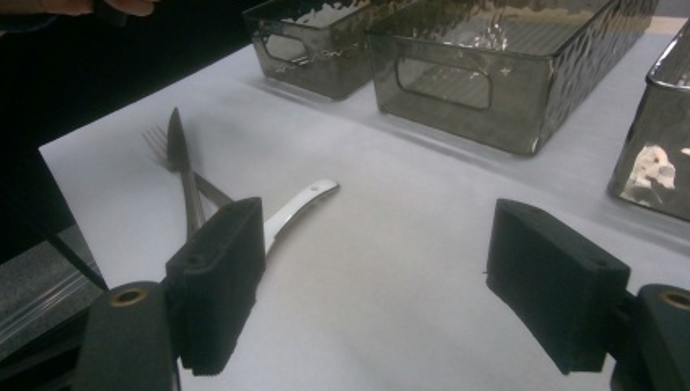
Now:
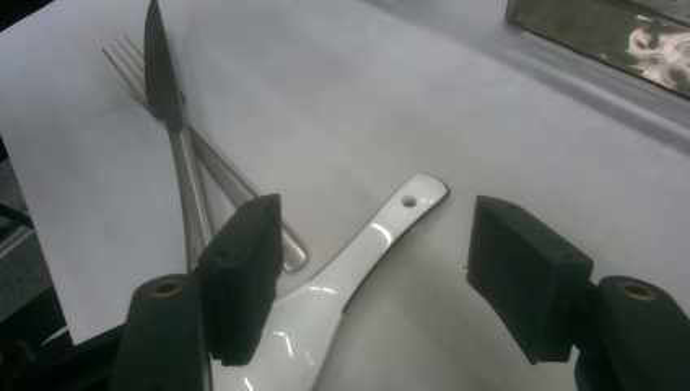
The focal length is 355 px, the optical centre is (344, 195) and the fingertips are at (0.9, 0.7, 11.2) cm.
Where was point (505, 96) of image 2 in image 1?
[374, 143]
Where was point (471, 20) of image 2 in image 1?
[361, 110]
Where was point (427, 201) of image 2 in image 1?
[324, 188]
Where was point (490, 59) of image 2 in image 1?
[369, 127]
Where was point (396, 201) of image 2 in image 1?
[308, 188]
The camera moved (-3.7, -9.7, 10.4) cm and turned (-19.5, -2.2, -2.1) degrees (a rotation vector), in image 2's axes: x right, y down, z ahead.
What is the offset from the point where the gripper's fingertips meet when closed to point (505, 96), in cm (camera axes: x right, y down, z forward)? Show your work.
Match in image 1: (374, 143)
Lens distortion: small
Without the rotation = (374, 143) rotated by (19.5, 2.2, 2.1) degrees = (397, 9)
Shift in x = 397 - 505 = -108 px
Pixels from centre = 397 - 344 = 53 px
Depth = (focal length * move right - pixels from centre * move ahead) / shift = (355 * (-3.7) - 53 * 10.4) / (-108) = (-1313.5 - 551.2) / (-108) = -1864.7 / (-108) = 17.3 cm
Right of the camera = (x - centre x) * depth / focal length = (505 - 344) * 17.3 / 355 = 7.8 cm
Down from the camera = (y - centre y) * depth / focal length = (96 - 195) * 17.3 / 355 = -4.8 cm
Offset = (right, down, depth) - fingertips = (7.8, -4.8, 17.3) - (0.9, 0.7, 11.2) = (6.9, -5.5, 6.1) cm
Between the fingers? no
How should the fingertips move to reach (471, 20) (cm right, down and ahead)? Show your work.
Match in image 1: (361, 110)
Lens distortion: small
Without the rotation = (361, 110) rotated by (19.5, 2.2, 2.1) degrees = (385, -35)
Shift in x = 385 - 471 = -86 px
Pixels from centre = 385 - 344 = 41 px
Depth = (focal length * move right - pixels from centre * move ahead) / shift = (355 * (-3.7) - 41 * 10.4) / (-86) = (-1313.5 - 426.4) / (-86) = -1739.9 / (-86) = 20.2 cm
Right of the camera ≈ 7.3 cm
Down from the camera ≈ -10.1 cm
Offset = (right, down, depth) - fingertips = (7.3, -10.1, 20.2) - (0.9, 0.7, 11.2) = (6.4, -10.8, 9.0) cm
Between the fingers? no
